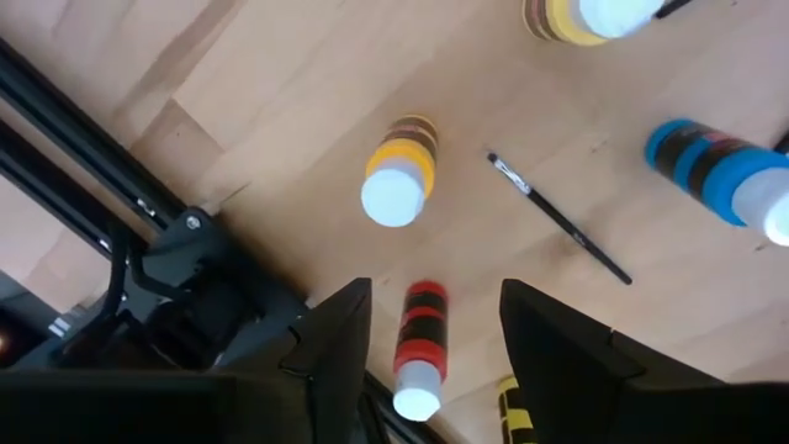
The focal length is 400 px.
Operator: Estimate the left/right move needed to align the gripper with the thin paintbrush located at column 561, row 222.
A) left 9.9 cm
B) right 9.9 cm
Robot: B)
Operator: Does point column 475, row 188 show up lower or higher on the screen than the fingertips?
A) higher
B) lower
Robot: A)
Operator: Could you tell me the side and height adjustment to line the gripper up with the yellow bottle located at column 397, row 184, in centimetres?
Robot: Left 1.1 cm, up 1.4 cm.
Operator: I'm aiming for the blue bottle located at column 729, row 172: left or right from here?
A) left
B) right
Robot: B)
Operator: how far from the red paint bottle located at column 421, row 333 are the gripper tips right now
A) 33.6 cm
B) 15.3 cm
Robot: B)
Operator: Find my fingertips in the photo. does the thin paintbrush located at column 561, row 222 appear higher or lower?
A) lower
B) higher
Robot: B)
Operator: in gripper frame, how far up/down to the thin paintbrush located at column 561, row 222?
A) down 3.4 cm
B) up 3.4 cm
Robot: A)
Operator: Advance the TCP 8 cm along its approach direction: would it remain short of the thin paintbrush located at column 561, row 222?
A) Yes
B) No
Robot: A)
